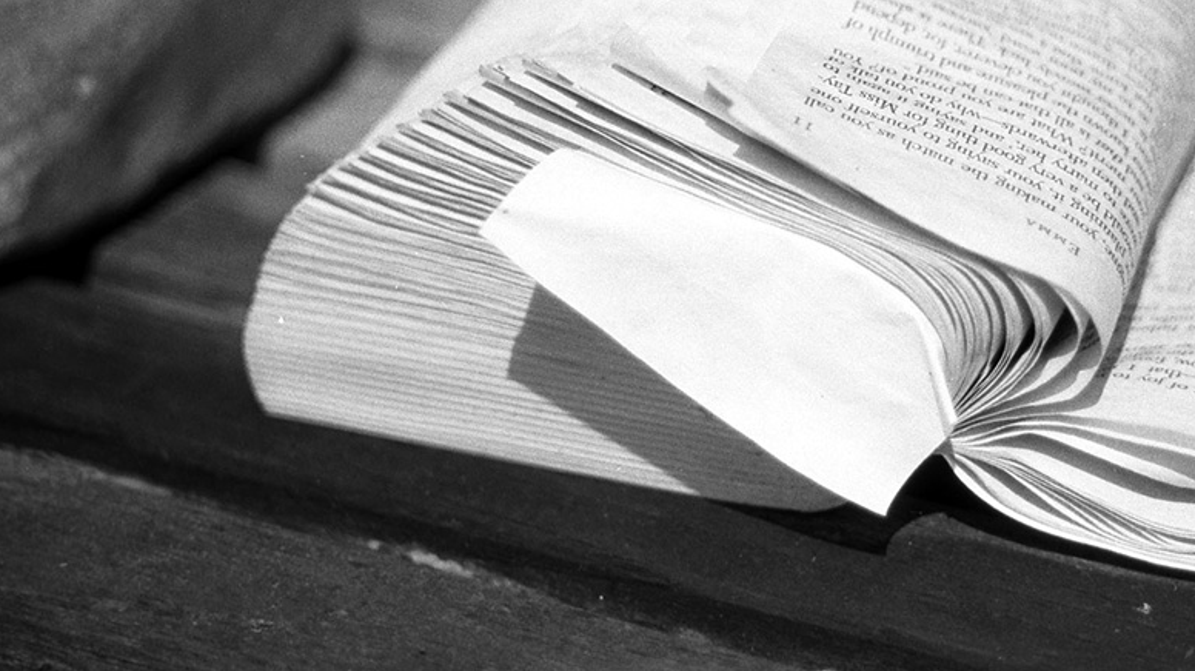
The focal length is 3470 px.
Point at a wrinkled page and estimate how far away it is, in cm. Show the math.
Position in the image: (739, 328)
Edge pixels: (518, 185), (943, 439)
Span in pixels = √((943 - 518)² + (439 - 185)²) = 495 px
Actual span ≈ 6.5 cm
Distance = focal length × actual span / span in pixels = 3470 × 6.5 / 495 = 45.6 cm
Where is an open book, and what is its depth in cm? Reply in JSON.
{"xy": [1034, 199], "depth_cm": 46.6}
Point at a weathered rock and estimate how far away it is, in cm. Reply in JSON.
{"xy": [54, 26], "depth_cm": 54.3}
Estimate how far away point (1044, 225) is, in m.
0.463
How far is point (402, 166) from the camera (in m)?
0.475
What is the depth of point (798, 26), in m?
0.478
